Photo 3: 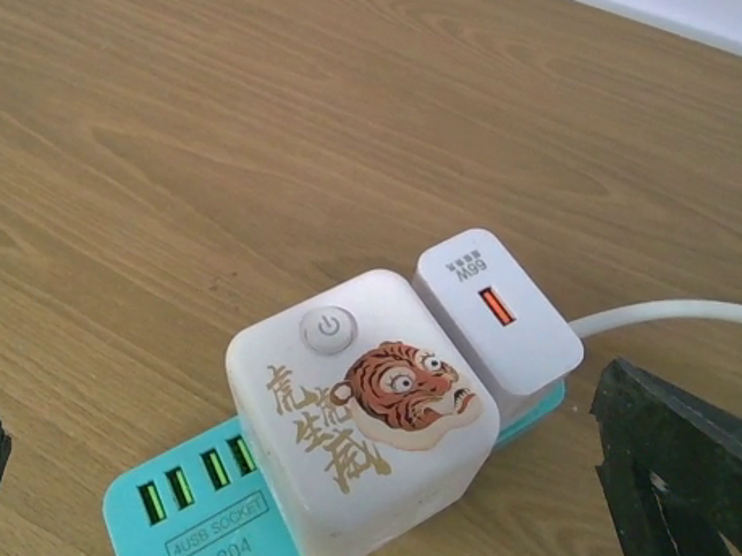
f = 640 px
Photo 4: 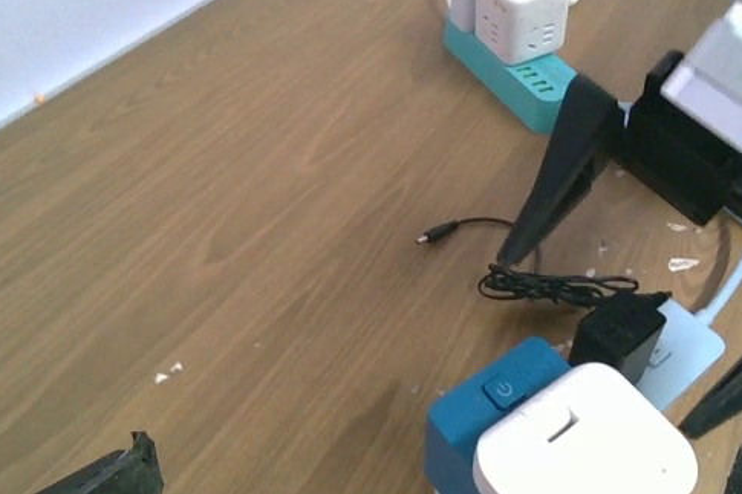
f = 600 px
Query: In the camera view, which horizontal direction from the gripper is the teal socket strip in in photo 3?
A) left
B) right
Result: A
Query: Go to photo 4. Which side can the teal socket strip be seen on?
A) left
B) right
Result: B
